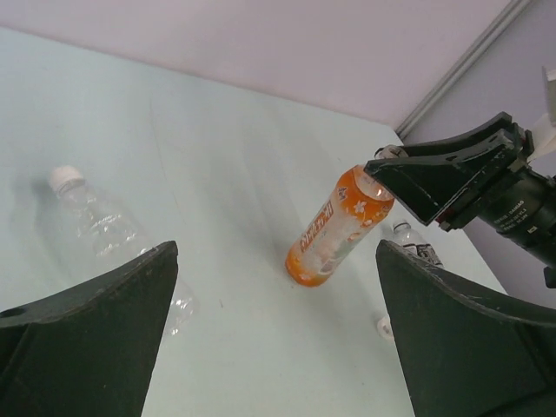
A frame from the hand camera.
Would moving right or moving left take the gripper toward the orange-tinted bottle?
right

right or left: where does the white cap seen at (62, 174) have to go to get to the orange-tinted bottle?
right

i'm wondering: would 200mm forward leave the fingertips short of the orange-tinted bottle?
No.

